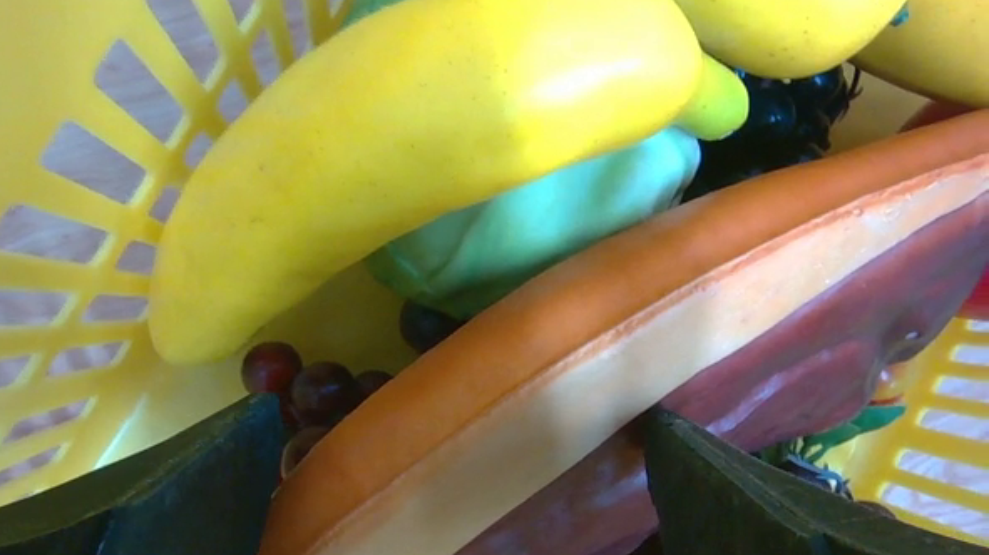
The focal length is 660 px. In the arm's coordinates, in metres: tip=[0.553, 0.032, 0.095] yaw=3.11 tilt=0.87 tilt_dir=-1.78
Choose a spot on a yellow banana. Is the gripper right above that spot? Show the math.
Yellow banana: at (422, 126)
Going straight down, the gripper lands at: (460, 413)
Gap right in the image ≈ -0.016 m
Gap up in the image ≈ 0.053 m
Image right, in the arm's axes = (cos(yaw), sin(yaw)) = (cos(3.11), sin(3.11)) = (-1.000, 0.032)
Image up, in the arm's axes = (-sin(yaw), cos(yaw)) = (-0.032, -1.000)
Move = gap right * image right + gap up * image up = -0.016 * (-1.000, 0.032) + 0.053 * (-0.032, -1.000) = (0.014, -0.054) m
New position = tip + move = (0.553, 0.032) + (0.014, -0.054) = (0.567, -0.022) m
Length of the move = sqrt(0.014^2 + (-0.054)^2) = 0.056 m
Lined up (within 0.02 m)? 0.056 >= 0.02, so no
